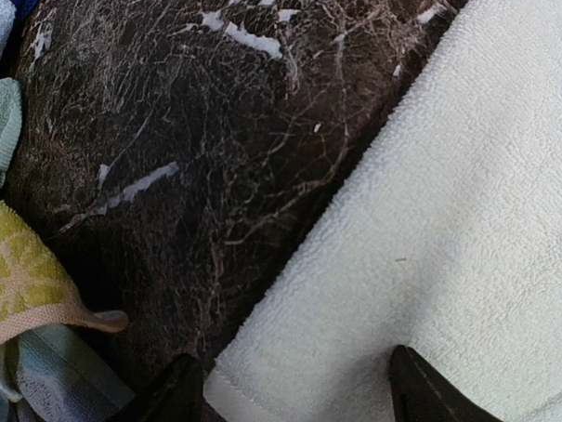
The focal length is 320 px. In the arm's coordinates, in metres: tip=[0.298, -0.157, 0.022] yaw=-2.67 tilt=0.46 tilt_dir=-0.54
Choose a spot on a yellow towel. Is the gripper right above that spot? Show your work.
Yellow towel: at (40, 296)
Going straight down, the gripper lands at: (298, 367)
Offset right in the picture: about -0.089 m
Offset up in the picture: about 0.021 m
Picture right, in the arm's axes = (cos(yaw), sin(yaw)) = (cos(-2.67), sin(-2.67)) = (-0.891, -0.454)
Picture up, in the arm's axes = (-sin(yaw), cos(yaw)) = (0.454, -0.891)
Move = offset right * picture right + offset up * picture up = -0.089 * (-0.891, -0.454) + 0.021 * (0.454, -0.891) = (0.089, 0.022) m
New position = tip + move = (0.298, -0.157) + (0.089, 0.022) = (0.387, -0.135) m
Distance to move = sqrt(0.089^2 + 0.022^2) = 0.092 m
Lined up (within 0.02 m)? 0.092 >= 0.02, so no
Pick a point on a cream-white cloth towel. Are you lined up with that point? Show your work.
Cream-white cloth towel: at (450, 250)
Going straight down, the gripper lands at: (298, 367)
Offset right in the picture: about 0.046 m
Offset up in the picture: about 0.038 m
Picture right, in the arm's axes = (cos(yaw), sin(yaw)) = (cos(-2.67), sin(-2.67)) = (-0.891, -0.454)
Picture up, in the arm's axes = (-sin(yaw), cos(yaw)) = (0.454, -0.891)
Move = offset right * picture right + offset up * picture up = 0.046 * (-0.891, -0.454) + 0.038 * (0.454, -0.891) = (-0.024, -0.055) m
New position = tip + move = (0.298, -0.157) + (-0.024, -0.055) = (0.274, -0.212) m
Distance to move = sqrt((-0.024)^2 + (-0.055)^2) = 0.060 m
Lined up (within 0.02 m)? 0.060 >= 0.02, so no
